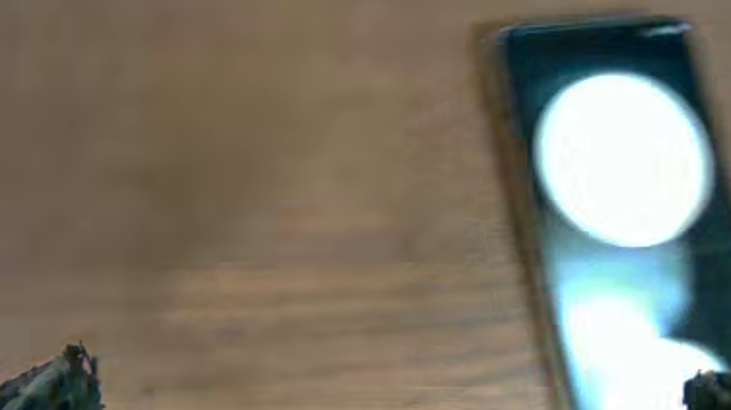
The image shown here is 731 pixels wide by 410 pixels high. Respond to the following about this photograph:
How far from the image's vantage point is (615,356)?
0.184 metres

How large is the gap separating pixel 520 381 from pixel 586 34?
0.113m

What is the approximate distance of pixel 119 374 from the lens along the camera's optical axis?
174 mm

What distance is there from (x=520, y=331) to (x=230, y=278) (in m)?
0.086

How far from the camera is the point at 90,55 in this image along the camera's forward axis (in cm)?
19.1

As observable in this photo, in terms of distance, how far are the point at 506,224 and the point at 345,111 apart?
0.061 meters

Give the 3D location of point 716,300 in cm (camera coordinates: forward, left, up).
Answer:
(19.0, -10.9, -3.0)

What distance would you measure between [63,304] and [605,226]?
15.8 cm

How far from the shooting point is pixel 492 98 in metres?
0.202

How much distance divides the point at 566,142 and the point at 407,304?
0.233 ft

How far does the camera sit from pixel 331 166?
19.1 cm

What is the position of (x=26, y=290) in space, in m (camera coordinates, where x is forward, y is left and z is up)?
(0.175, 0.091, -0.023)

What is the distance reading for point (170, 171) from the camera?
186mm

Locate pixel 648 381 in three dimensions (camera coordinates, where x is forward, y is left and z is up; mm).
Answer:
(183, -84, -52)

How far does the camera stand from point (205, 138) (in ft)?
0.619

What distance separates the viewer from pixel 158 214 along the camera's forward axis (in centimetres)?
18.3

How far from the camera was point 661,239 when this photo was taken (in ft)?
0.632
